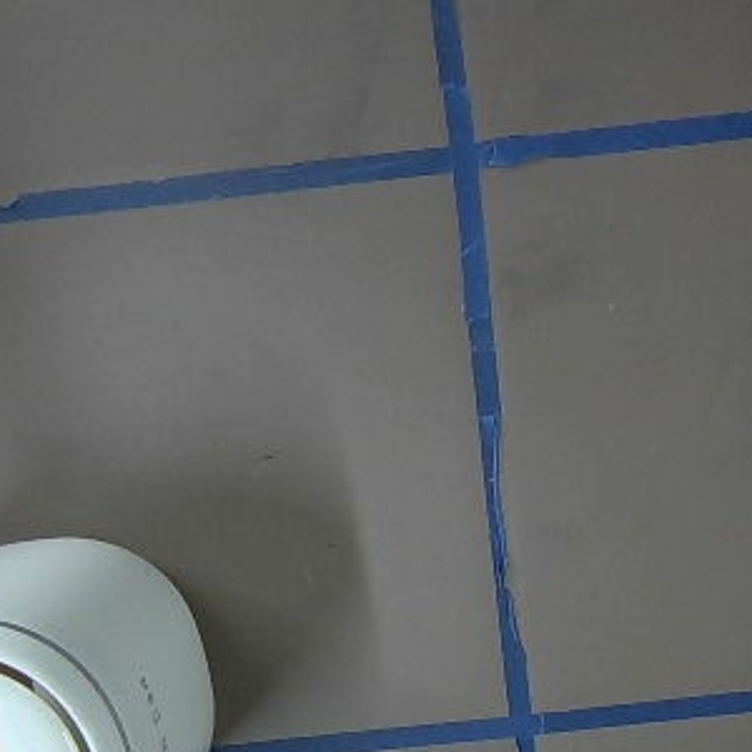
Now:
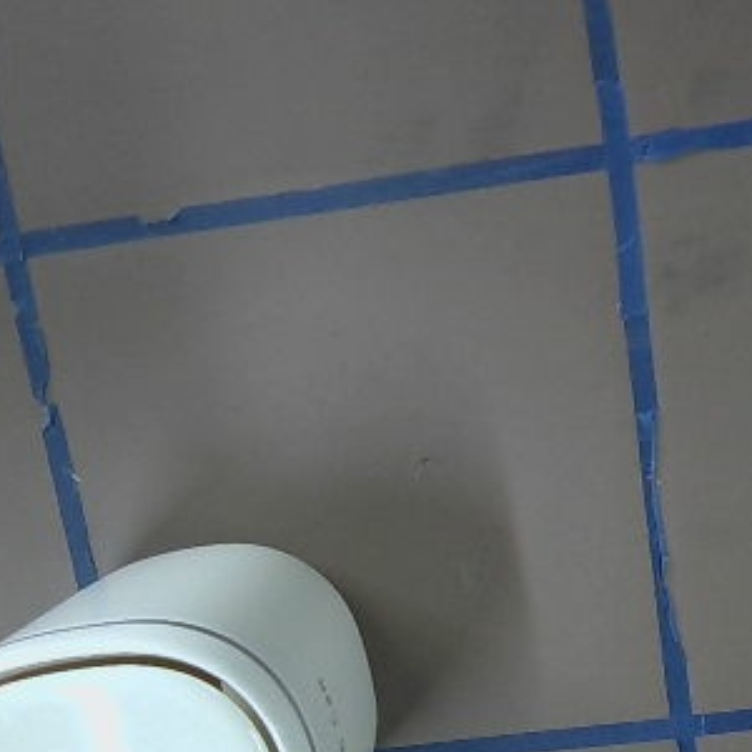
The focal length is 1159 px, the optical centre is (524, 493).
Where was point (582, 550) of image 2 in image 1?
[425, 550]
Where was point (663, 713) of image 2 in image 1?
[502, 711]
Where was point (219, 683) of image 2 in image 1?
[30, 682]
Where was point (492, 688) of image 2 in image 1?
[334, 685]
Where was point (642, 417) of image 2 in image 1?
[485, 420]
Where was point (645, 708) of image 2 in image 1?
[485, 706]
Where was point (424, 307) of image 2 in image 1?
[268, 303]
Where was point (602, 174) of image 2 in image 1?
[448, 177]
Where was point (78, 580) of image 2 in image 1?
out of view
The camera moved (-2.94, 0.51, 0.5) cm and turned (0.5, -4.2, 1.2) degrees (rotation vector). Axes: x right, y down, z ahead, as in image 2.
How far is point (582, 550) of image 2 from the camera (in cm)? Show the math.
In image 1: (425, 550)
Lens distortion: small
Corrected for the turn = (425, 550) rotated by (-0.5, 4.2, -1.2) degrees = (511, 561)
Shift in x = 511 - 582 = -71 px
Pixels from centre = 511 - 524 = -13 px
Depth = (focal length * move right - pixels from centre * move ahead) / shift = (1159 * (-2.94) - (-13) * 0.5) / (-71) = (-3407.46 - (-6.5)) / (-71) = -3400.96 / (-71) = 47.9 cm
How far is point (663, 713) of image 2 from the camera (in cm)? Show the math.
In image 1: (502, 711)
Lens distortion: small
Corrected for the turn = (502, 711) rotated by (-0.5, 4.2, -1.2) degrees = (592, 721)
Shift in x = 592 - 663 = -71 px
Pixels from centre = 592 - 524 = 68 px
Depth = (focal length * move right - pixels from centre * move ahead) / shift = (1159 * (-2.94) - 68 * 0.5) / (-71) = (-3407.46 - 34) / (-71) = -3441.46 / (-71) = 48.5 cm
